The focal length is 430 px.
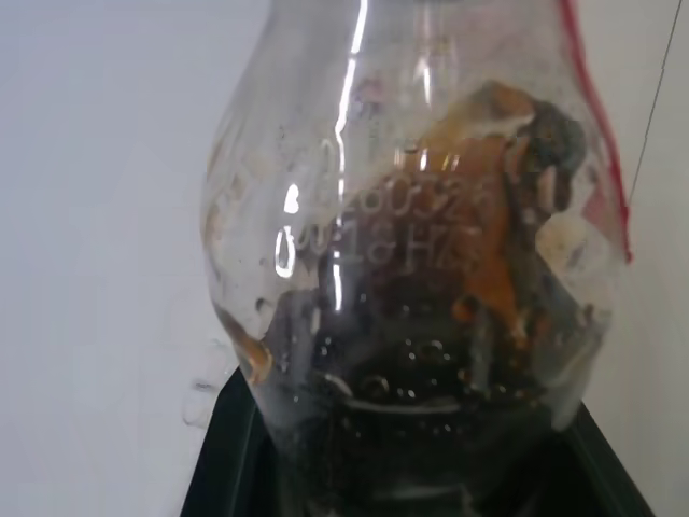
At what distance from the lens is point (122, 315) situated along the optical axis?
46.4 cm

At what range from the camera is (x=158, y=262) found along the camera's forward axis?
1.578 feet

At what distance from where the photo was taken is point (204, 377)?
49.8 centimetres

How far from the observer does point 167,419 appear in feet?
1.596

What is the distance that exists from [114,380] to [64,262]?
13.8cm

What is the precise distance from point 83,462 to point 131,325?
15.0 cm

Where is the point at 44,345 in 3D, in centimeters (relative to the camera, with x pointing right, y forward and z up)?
(-30.6, 43.1, -8.5)

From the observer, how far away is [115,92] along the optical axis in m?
0.462

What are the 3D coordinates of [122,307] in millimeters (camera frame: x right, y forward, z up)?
(-243, 464, -50)

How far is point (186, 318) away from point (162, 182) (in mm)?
159

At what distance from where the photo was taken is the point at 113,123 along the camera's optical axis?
46.1 cm

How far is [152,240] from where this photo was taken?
0.478 m

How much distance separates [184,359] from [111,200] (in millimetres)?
195

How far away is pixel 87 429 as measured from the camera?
1.473 feet

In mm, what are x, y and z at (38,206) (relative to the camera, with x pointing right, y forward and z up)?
(-312, 430, 57)

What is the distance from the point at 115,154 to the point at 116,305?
0.165 meters

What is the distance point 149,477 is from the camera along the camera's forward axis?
0.477 m

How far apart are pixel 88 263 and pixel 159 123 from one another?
174 millimetres
